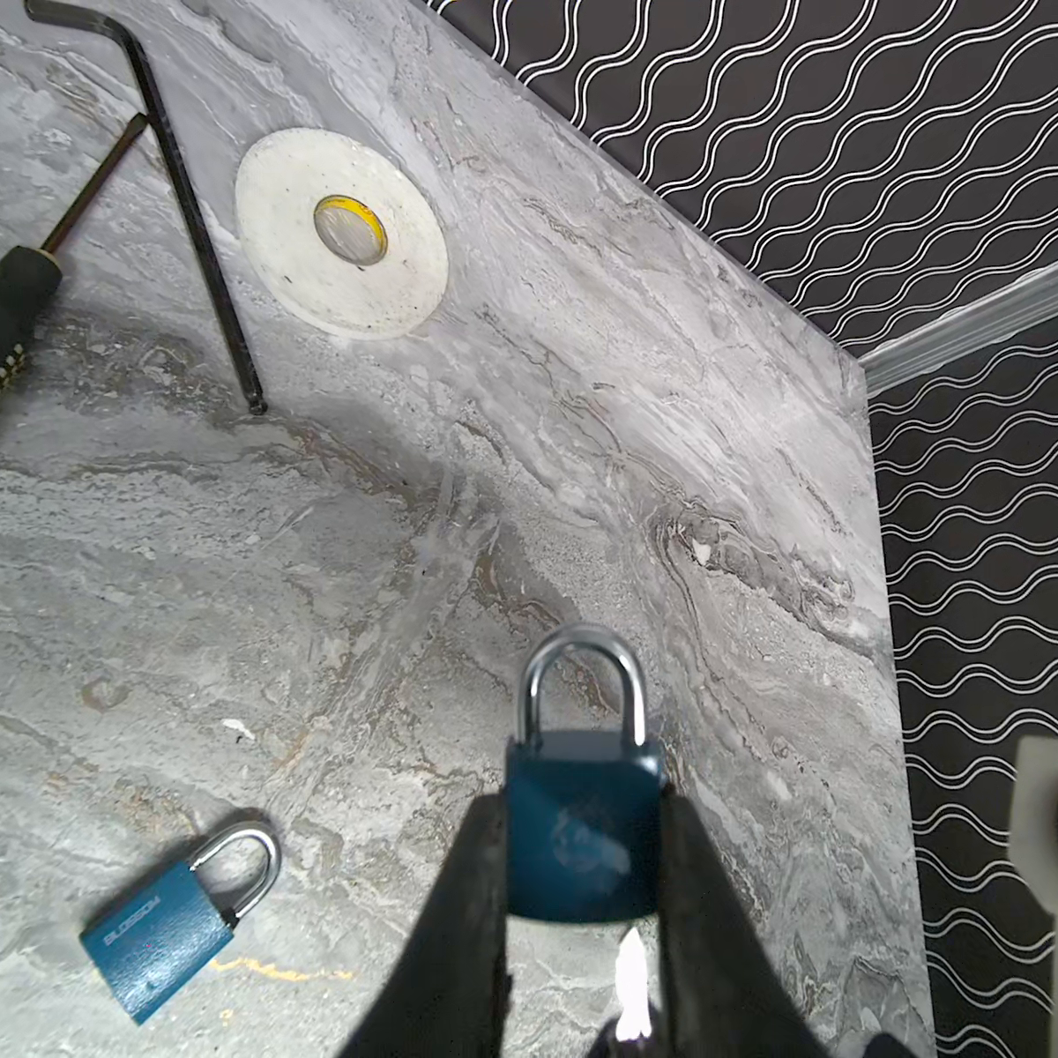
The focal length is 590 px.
For the log: distance between the dark blue padlock at (586,780) and the white tape roll at (304,167)? A rough figure will do.
=> 36 cm.
What's the depth of the white tape roll in this frame? A rough figure will do.
=> 33 cm.
Does a 6 cm opening suffice to grasp the dark blue padlock at (586,780) across its width? Answer yes or no.
=> Yes.
